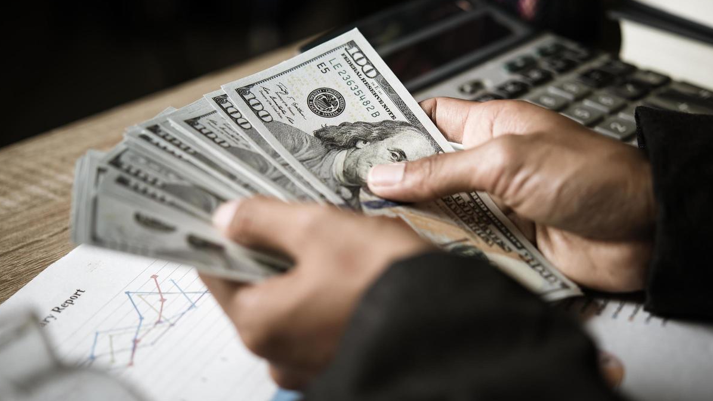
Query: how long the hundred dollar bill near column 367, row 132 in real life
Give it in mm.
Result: 139 mm
